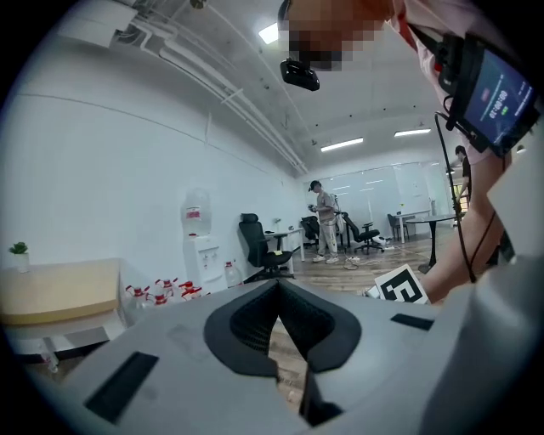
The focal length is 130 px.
please estimate depth for the surface at 230,157
Answer in m. Round it. Answer in JSON.
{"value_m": 1.9}
Find the distance between the surface at 181,180 and the camera. Answer in m. Round it. Answer in JSON.
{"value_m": 1.2}
How far from the surface at 358,286 is the surface at 212,260, in m? Round it. Answer in JSON.
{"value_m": 1.7}
Estimate the distance between the camera and the surface at 218,118. Answer in m. Round it. Answer in JSON.
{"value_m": 1.7}
